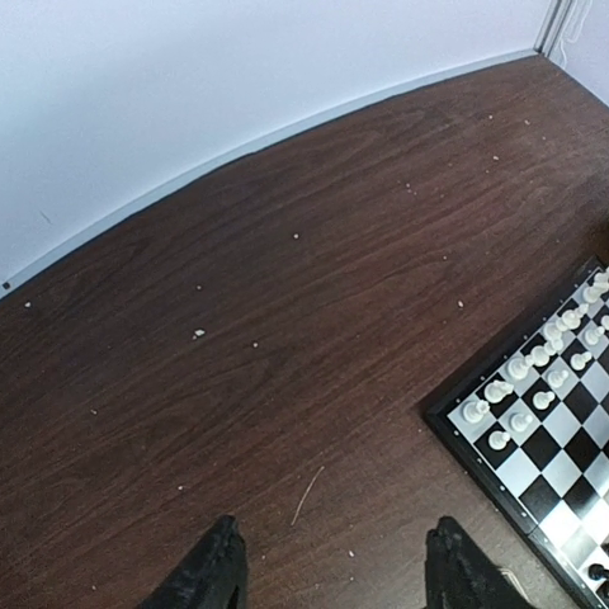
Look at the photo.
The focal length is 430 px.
Which direction along the image's vertical axis must the gripper shift to point at the black pawn seen at column 598, row 571?
down
Depth to the board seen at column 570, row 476, please. Measure in centimeters. No need to be exact.
about 32 cm
Approach-axis distance from fingertips to the black pawn seen at column 598, row 571, please. Measure in centimeters. No need to be exact.
about 10 cm
Which way is the black pawn seen at column 598, row 571 from the gripper, left or right?
right
Which side of the fingers is the board on, and how far over (centimeters)? No need to be exact.
right: 21 cm
